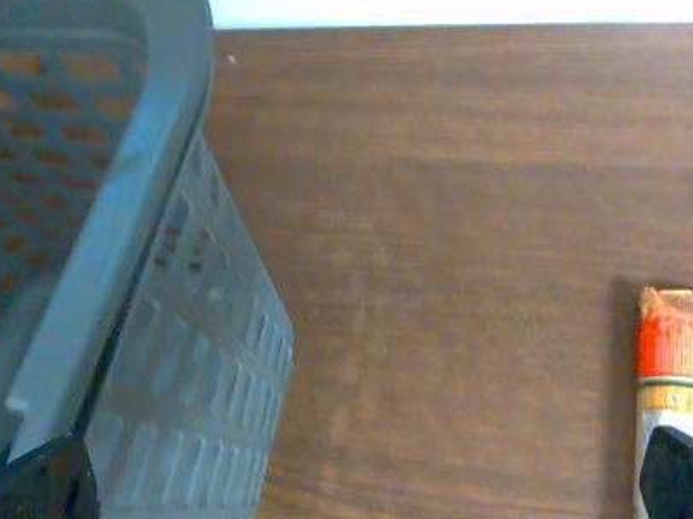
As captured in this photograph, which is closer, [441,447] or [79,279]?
[79,279]

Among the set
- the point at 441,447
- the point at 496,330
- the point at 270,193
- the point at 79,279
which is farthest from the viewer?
the point at 270,193

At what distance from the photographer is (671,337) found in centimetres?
33.6

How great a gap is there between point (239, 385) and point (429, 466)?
15.2cm

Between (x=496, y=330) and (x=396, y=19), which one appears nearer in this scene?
(x=496, y=330)

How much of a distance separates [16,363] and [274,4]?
389mm

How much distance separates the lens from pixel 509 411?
1.213 ft

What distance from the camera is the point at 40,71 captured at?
243mm

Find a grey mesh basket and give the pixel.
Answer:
[147, 298]

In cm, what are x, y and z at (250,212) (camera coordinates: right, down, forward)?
(-8.1, -4.0, 48.0)

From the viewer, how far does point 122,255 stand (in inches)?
5.15

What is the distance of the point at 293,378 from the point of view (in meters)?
0.41

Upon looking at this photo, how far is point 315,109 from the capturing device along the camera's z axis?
0.51m

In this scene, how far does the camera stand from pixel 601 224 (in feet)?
1.35

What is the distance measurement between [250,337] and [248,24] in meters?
0.40

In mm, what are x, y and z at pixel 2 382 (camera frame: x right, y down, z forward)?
(-253, 91, 420)

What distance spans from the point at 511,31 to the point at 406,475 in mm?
392

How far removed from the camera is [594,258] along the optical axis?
0.40 metres
